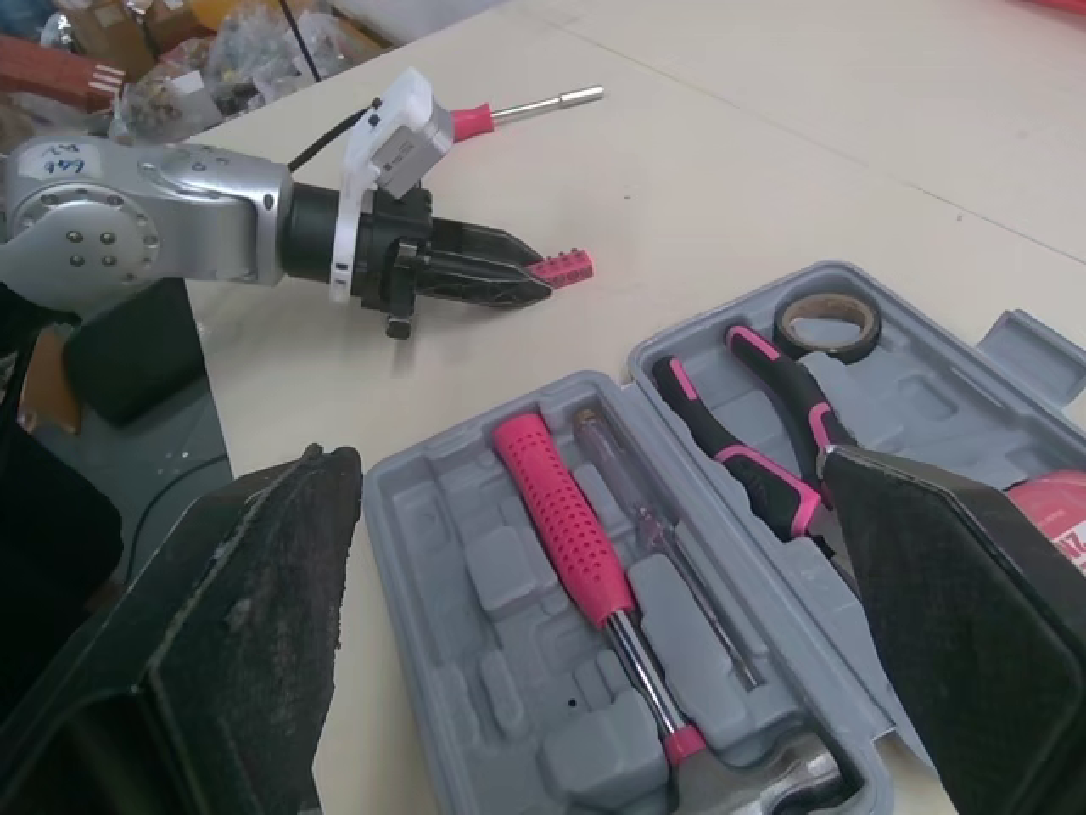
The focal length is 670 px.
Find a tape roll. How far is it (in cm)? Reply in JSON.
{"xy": [817, 306], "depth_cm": 31.3}
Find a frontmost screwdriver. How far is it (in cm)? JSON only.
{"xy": [594, 433], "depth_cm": 28.8}
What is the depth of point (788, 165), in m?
0.407
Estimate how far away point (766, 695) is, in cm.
20.7
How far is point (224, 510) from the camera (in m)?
0.070
